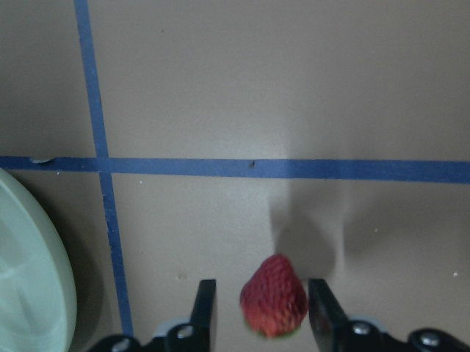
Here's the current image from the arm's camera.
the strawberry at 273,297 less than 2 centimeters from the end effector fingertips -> Yes
